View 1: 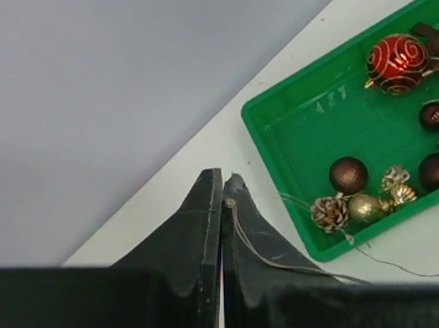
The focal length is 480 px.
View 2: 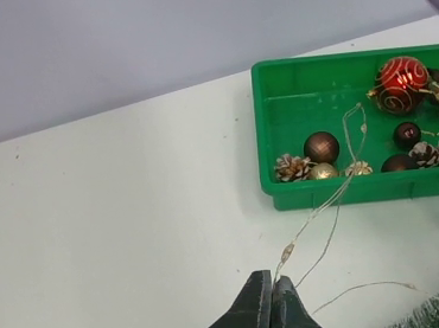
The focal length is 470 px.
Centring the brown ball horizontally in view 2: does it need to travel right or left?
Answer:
Left.
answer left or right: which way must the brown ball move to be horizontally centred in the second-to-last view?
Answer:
Left.
